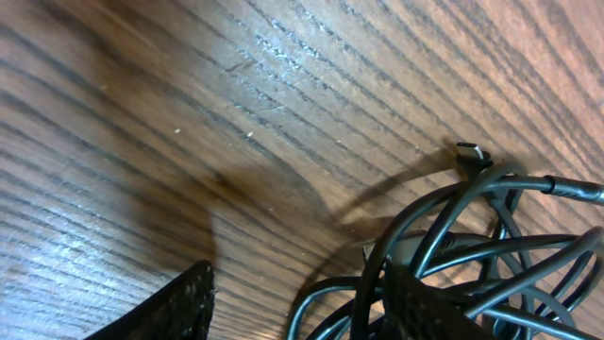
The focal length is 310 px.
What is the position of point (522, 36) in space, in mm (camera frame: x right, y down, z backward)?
(81, -49, -111)

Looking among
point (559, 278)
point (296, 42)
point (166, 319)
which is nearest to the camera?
point (166, 319)

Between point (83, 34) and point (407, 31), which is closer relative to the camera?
point (83, 34)

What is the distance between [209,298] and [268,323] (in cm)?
3.8

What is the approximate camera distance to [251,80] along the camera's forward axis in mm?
84

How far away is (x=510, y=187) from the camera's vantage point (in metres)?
0.12

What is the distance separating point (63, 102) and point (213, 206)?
45mm

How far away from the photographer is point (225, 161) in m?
0.09

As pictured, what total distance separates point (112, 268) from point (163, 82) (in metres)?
0.06

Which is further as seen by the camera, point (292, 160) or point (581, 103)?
point (581, 103)

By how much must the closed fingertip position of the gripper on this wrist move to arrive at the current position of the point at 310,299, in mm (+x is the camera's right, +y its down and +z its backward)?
(4, 16, -22)

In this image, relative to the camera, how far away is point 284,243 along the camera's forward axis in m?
0.11

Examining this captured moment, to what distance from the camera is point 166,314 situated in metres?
0.06

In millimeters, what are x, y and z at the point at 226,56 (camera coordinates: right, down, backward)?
(-20, -30, -79)

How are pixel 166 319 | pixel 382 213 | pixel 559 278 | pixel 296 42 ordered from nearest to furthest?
1. pixel 166 319
2. pixel 296 42
3. pixel 382 213
4. pixel 559 278

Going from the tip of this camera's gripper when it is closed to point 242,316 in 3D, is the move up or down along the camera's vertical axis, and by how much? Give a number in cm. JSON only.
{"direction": "down", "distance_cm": 2.0}

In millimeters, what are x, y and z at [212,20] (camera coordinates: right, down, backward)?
(-22, -37, -75)

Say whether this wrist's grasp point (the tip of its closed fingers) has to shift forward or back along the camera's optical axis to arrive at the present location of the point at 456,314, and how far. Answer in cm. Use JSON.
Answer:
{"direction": "back", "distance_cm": 3.2}

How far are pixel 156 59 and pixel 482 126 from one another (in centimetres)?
11.7

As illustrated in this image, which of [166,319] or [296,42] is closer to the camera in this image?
[166,319]

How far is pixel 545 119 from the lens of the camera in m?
0.13

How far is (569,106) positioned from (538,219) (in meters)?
0.06

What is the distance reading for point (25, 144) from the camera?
7.1 centimetres

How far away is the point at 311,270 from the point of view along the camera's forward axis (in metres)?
0.12

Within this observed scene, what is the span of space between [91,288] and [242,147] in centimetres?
6.0

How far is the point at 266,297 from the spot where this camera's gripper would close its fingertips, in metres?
0.03

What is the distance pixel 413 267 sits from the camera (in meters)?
0.10
